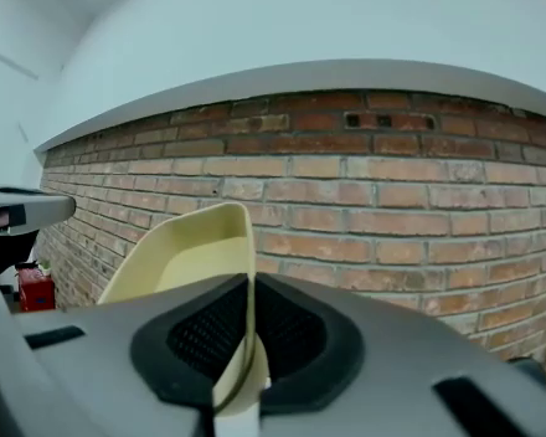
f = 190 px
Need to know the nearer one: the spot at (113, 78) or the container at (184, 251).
The container at (184, 251)
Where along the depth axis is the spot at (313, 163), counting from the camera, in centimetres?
40.0 cm
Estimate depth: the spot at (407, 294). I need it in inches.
13.7 in
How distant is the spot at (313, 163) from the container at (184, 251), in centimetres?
32.3 cm
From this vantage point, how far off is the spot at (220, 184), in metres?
0.454 m
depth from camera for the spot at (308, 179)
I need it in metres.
0.405 m
